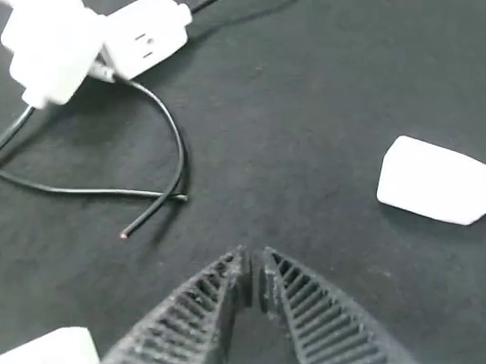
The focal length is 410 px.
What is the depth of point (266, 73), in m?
0.247
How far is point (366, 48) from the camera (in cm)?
25.6
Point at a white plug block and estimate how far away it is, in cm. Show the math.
Position in the image: (430, 180)
Opposite edges: (430, 216), (451, 151)
Apparent size = √((451 - 430)² + (216 - 151)²) = 68 px
Actual size ≈ 3.3 cm
Distance from the camera = focal length × actual size / apparent size = 410 × 3.3 / 68 = 19.9 cm
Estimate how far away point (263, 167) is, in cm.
21.7
